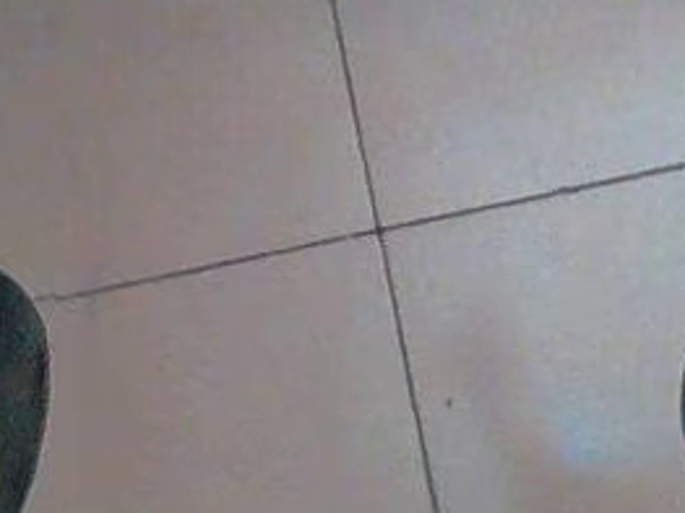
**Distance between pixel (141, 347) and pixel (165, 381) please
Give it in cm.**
roughly 2.9 cm

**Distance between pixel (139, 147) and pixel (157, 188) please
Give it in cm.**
roughly 3.2 cm

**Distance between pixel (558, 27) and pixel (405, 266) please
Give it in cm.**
roughly 18.5 cm

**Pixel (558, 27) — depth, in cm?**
roughly 68.6 cm

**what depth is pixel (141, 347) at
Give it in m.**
roughly 0.713 m

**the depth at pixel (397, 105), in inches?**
roughly 27.4 in

